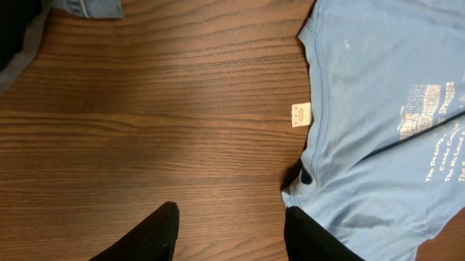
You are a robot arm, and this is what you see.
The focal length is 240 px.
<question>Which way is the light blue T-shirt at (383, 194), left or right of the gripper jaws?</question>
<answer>I'm going with right.</answer>
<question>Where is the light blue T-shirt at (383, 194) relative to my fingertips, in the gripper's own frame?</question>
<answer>Move the gripper 8.5 inches to the right, 6.2 inches down and 7.6 inches forward.</answer>
